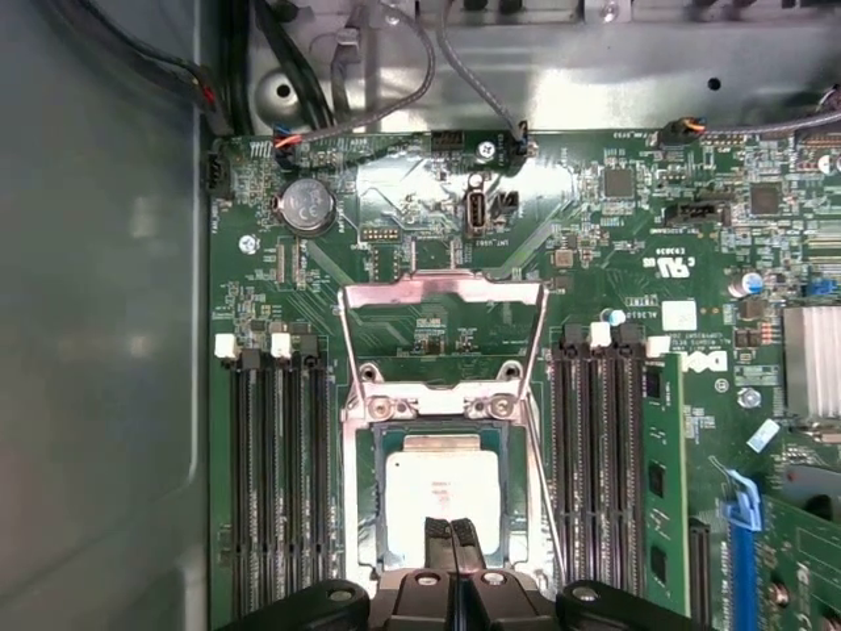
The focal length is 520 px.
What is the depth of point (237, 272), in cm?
20.5
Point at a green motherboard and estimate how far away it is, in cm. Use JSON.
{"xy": [582, 296], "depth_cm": 20.3}
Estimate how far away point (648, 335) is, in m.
0.202
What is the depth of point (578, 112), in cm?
22.0
